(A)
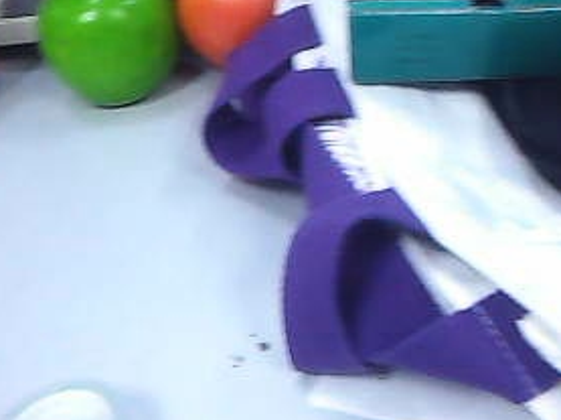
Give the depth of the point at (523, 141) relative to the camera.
0.358 m
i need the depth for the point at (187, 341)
0.361 m
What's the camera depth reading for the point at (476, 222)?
0.319 m
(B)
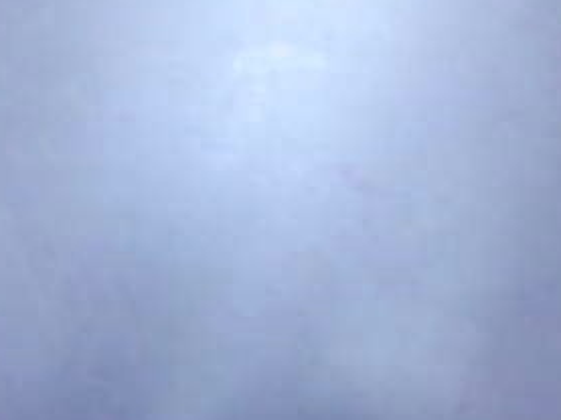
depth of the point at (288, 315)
0.113 m
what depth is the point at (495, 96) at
0.116 m
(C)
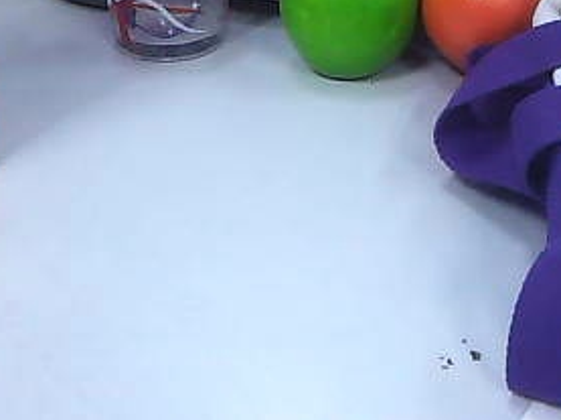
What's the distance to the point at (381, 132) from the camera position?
0.480 m
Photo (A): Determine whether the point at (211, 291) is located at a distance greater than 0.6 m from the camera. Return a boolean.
False
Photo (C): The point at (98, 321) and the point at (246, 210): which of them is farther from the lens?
The point at (246, 210)
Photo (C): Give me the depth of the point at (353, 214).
0.421 m
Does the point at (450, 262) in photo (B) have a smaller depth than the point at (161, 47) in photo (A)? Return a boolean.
True
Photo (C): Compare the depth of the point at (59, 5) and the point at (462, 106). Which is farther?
The point at (59, 5)
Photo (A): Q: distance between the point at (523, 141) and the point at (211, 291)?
0.139 m
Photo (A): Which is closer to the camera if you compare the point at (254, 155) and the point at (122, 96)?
The point at (254, 155)
